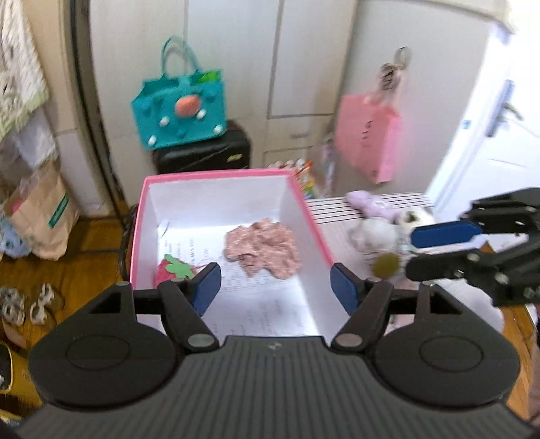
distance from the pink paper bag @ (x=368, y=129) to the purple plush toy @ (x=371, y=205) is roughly 56 centimetres
